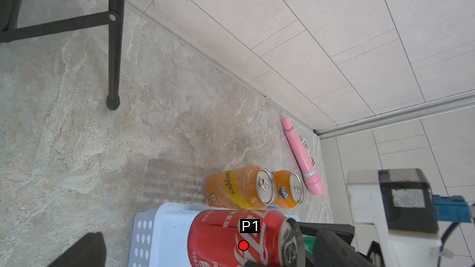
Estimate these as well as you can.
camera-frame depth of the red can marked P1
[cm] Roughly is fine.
22 cm
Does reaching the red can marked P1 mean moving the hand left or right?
right
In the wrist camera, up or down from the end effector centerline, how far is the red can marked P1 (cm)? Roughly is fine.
12 cm down
